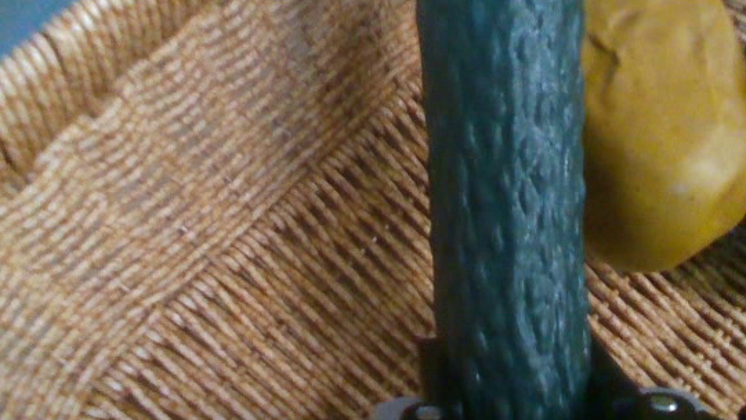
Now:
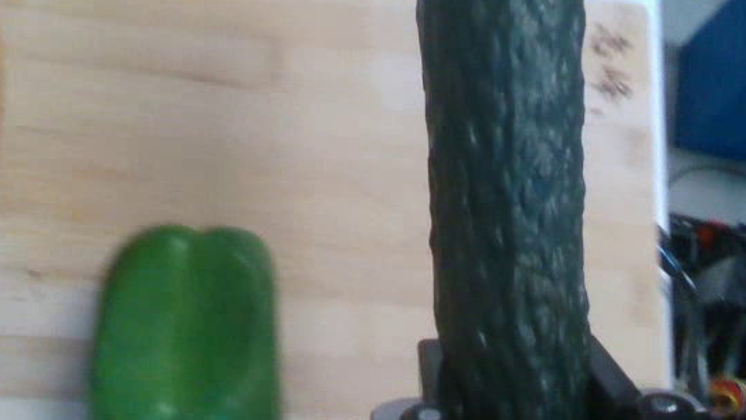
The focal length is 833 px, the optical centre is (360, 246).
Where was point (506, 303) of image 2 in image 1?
moved
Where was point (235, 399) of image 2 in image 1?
out of view
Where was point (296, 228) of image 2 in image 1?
out of view
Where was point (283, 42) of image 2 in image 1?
out of view
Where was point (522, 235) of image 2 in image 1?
moved
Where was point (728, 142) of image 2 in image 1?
out of view
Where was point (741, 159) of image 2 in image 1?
out of view
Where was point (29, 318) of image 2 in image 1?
out of view
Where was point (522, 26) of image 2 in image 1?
moved
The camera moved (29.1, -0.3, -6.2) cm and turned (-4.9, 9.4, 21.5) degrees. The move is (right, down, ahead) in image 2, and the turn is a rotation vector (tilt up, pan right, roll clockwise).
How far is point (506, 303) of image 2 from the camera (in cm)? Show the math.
In image 1: it moved, so can't triangulate
Estimated depth ≈ 15.0 cm
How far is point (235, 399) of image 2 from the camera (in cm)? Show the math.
In image 1: out of view, so can't triangulate
Estimated depth ≈ 27.1 cm
